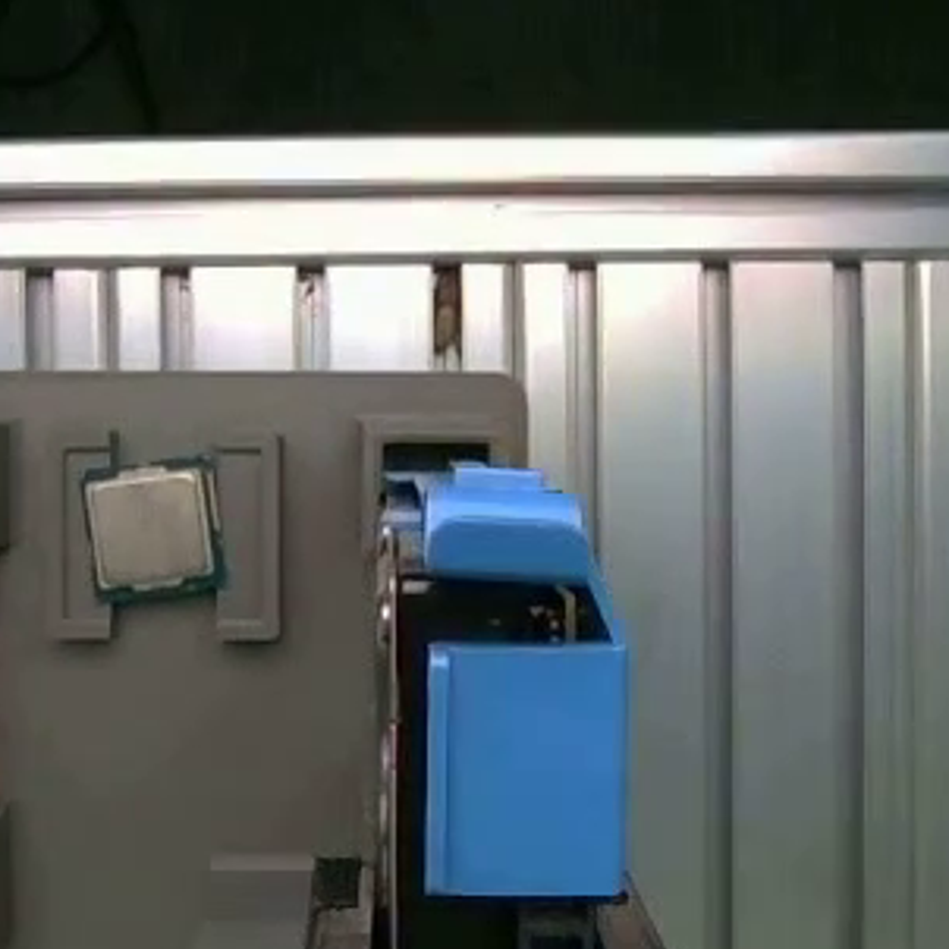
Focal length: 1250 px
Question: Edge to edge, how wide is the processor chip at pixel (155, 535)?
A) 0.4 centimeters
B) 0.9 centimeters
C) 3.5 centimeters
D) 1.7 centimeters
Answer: C) 3.5 centimeters

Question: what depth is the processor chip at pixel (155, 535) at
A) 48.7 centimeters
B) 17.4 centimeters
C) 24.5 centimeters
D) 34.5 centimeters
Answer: D) 34.5 centimeters

